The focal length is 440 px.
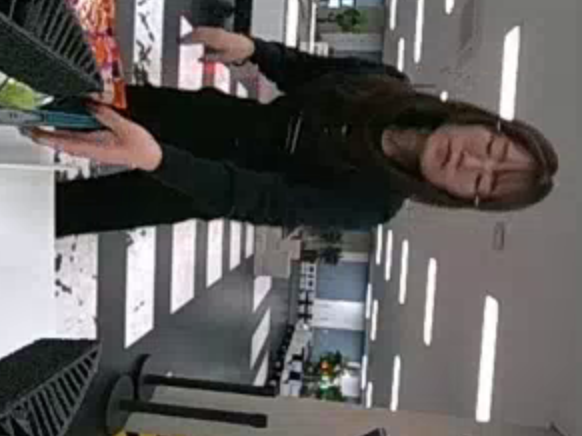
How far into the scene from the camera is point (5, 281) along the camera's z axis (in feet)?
1.861

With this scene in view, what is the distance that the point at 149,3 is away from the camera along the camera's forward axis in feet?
8.396

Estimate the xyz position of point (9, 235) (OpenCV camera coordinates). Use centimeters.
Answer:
(-38.8, 2.4, 57.1)

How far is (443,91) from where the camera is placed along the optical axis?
21.024ft

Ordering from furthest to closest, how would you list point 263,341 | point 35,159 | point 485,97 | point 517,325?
point 263,341
point 485,97
point 517,325
point 35,159

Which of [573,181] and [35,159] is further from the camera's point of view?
[573,181]

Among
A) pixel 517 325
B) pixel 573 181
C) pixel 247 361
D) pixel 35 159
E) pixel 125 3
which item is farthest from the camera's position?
pixel 247 361

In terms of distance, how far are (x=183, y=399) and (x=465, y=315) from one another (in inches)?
127.41

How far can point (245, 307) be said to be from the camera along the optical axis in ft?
20.311

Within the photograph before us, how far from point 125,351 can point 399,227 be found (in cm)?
780.5

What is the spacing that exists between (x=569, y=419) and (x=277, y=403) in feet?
5.992

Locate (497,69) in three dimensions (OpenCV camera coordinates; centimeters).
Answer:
(202.6, -147.5, 438.7)

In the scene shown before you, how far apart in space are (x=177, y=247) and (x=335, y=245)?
11.588m

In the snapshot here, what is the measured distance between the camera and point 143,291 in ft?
9.059

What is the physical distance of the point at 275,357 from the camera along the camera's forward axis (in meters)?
9.846

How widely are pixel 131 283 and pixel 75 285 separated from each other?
0.593 m

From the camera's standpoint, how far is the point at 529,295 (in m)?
3.403

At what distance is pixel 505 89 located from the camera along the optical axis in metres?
3.962

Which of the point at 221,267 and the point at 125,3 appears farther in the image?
the point at 221,267

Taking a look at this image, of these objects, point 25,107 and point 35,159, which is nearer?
point 25,107

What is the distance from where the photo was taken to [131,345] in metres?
2.631

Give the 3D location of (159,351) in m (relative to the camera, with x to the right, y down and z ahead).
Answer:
(-0.954, 0.960, 3.071)

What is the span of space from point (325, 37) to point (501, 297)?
473.34 inches
